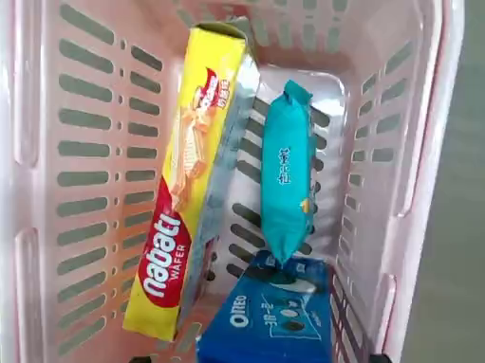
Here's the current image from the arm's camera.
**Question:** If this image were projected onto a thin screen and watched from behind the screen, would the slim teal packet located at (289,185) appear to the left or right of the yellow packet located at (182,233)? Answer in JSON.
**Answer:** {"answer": "left"}

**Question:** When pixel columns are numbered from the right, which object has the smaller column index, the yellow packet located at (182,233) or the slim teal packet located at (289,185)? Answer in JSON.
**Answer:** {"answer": "the slim teal packet"}

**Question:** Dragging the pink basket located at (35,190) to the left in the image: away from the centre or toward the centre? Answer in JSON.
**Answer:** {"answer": "away from the centre"}

